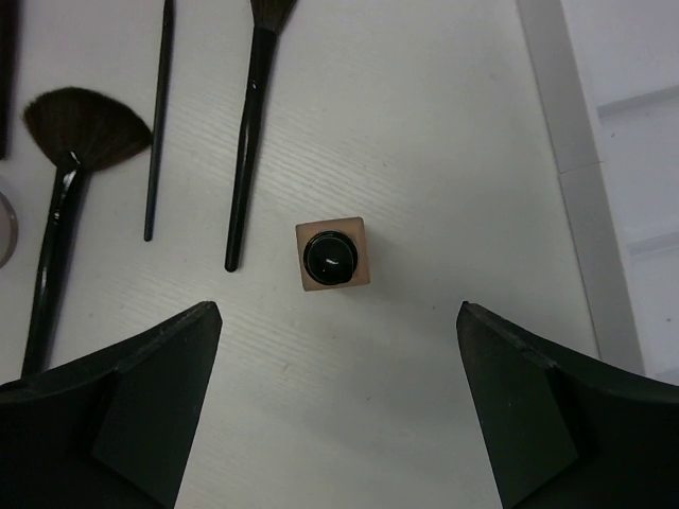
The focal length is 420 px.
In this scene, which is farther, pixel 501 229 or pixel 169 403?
pixel 501 229

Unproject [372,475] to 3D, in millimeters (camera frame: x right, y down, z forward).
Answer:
(23, 139, 259)

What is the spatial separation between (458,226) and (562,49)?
4.18 inches

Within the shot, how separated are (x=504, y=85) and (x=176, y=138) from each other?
19.8 centimetres

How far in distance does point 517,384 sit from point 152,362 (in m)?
0.085

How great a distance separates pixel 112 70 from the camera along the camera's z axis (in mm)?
253

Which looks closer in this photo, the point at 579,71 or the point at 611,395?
the point at 611,395

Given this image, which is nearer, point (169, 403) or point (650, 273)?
point (169, 403)

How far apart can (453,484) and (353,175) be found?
20.0cm

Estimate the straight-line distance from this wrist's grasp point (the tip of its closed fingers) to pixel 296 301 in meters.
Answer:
0.109

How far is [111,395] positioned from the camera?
8.1 cm

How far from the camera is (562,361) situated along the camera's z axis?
0.289ft

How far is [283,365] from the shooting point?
0.258m

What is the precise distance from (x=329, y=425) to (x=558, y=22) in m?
0.260

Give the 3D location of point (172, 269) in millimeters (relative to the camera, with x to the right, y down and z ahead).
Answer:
(-101, 11, 258)

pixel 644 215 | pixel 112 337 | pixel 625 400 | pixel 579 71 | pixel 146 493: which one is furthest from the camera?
pixel 112 337

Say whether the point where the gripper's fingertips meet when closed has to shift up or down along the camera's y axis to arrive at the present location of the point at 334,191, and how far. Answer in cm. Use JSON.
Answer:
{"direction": "up", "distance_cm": 5.8}

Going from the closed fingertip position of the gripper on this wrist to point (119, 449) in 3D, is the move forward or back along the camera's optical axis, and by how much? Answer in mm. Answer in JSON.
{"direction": "back", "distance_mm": 66}

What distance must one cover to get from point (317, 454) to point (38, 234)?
0.732ft

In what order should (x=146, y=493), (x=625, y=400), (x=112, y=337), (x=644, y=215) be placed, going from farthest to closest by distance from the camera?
(x=112, y=337) > (x=644, y=215) > (x=146, y=493) > (x=625, y=400)

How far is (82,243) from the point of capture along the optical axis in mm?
259

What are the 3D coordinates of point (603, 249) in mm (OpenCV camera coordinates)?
(144, -2, 222)

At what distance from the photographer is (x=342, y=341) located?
0.256m

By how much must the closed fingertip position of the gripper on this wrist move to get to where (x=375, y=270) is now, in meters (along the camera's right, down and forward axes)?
(0.024, -0.010, 0.104)

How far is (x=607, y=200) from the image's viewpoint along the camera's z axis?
0.688ft

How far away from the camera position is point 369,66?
0.246 meters

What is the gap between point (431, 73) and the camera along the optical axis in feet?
0.804
